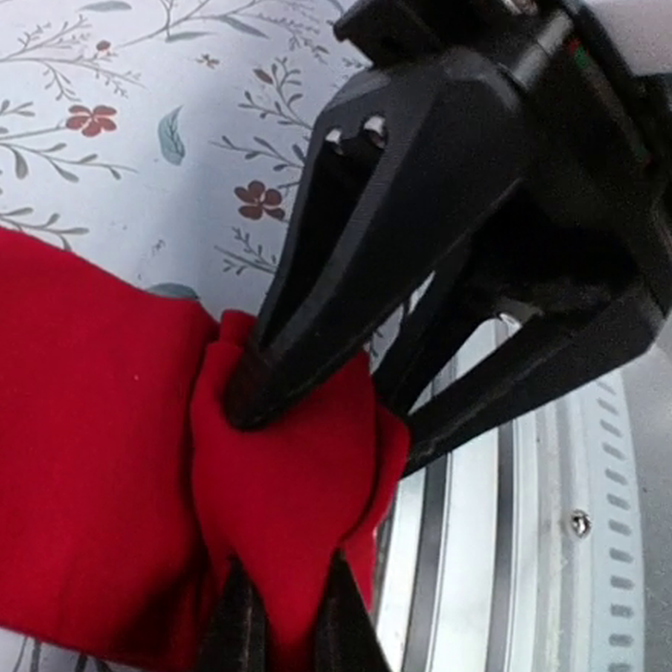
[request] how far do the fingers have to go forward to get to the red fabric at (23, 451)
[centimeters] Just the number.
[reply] 1.0
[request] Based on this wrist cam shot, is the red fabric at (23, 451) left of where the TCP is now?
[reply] Yes
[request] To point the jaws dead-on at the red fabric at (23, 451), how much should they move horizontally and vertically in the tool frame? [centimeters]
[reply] left 5.3; up 2.3
